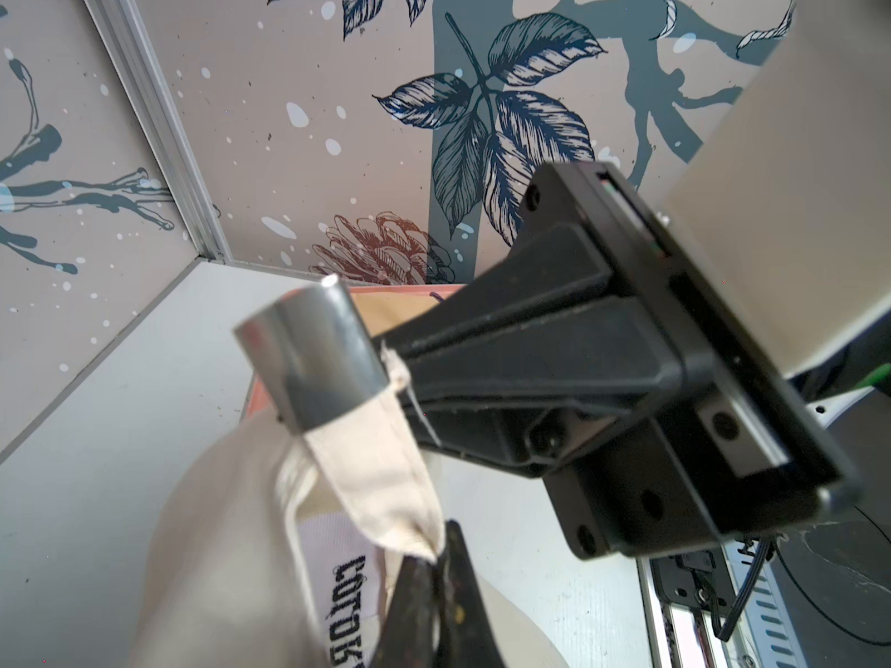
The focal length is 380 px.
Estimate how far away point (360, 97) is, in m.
0.514
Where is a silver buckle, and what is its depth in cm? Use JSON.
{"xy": [310, 358], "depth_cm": 6.9}
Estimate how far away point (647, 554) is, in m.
0.098
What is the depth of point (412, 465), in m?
0.079
